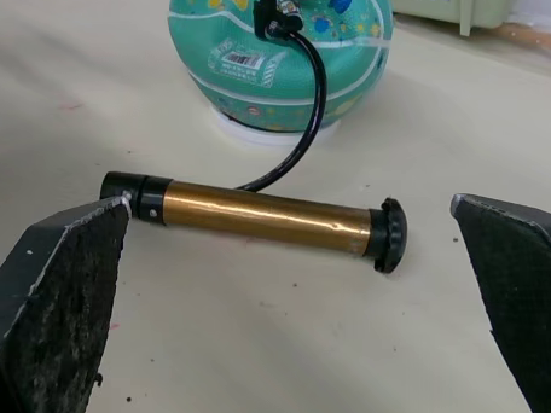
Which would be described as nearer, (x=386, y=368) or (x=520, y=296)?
(x=520, y=296)

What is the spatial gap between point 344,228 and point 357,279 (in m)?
0.031

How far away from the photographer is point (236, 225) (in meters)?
0.297

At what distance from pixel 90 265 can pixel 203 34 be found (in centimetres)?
31.0

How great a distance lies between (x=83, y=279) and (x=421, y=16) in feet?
2.087

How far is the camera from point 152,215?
299mm

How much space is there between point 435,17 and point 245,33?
0.351 meters

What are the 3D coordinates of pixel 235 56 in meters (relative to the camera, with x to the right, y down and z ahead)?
(-0.030, -0.111, 0.344)

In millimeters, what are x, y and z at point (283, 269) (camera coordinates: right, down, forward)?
(4, 37, 282)

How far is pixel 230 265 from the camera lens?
281 millimetres

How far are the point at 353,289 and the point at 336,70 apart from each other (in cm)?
14.8

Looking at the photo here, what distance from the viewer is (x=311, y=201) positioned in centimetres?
33.1

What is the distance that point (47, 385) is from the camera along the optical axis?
0.063 m

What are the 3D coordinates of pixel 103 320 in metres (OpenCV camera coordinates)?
(-0.031, 0.021, 0.085)

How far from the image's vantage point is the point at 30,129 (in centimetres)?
36.9

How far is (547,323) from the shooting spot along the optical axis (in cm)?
7.5

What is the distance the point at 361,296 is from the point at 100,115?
26.5 centimetres

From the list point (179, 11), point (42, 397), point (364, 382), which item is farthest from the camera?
point (179, 11)

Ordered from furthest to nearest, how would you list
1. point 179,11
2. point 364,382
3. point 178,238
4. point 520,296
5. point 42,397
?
point 179,11 > point 178,238 > point 364,382 > point 520,296 > point 42,397

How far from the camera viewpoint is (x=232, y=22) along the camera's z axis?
355 millimetres

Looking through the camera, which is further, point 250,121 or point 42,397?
point 250,121

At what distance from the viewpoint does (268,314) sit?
0.257 meters

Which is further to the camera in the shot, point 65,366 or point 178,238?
point 178,238
